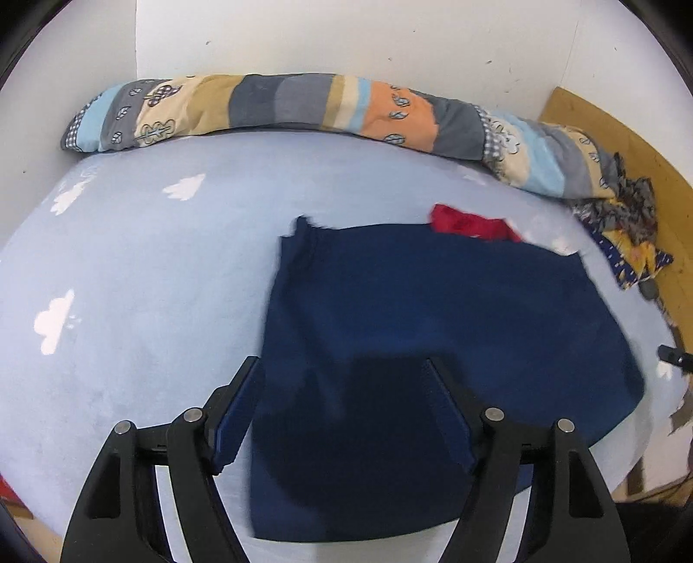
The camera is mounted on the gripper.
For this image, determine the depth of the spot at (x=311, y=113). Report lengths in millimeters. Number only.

495

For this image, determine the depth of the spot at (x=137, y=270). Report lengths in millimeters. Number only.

262

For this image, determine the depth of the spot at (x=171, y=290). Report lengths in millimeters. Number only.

254

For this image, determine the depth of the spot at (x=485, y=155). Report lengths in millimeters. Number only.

509

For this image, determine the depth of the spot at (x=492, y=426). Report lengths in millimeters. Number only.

65

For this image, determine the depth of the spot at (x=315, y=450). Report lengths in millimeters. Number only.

169

